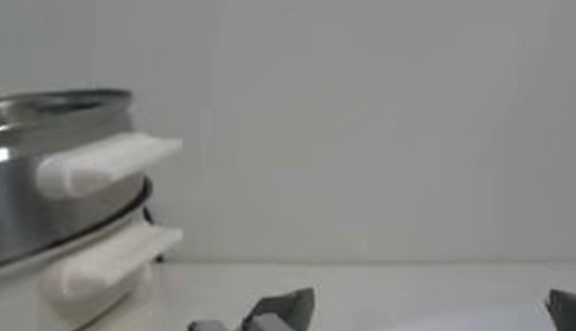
### Let me know the depth of point 213,175. (Unit: metres)
0.700 meters

### Okay, point 247,196 versus point 125,209: which one's closer to the camera?
point 125,209

### How far apart, point to point, are point 213,175 and point 34,17? (Unit: metres)
0.269 meters

### Tell me which of point 499,237 and point 34,17 is more distant from the lens.
point 34,17

### What is the true 3D distance from point 172,326 to point 125,209? (Unit: metres)
0.195 meters

### what depth is point 172,326 at
(Unit: metres)
0.583 meters

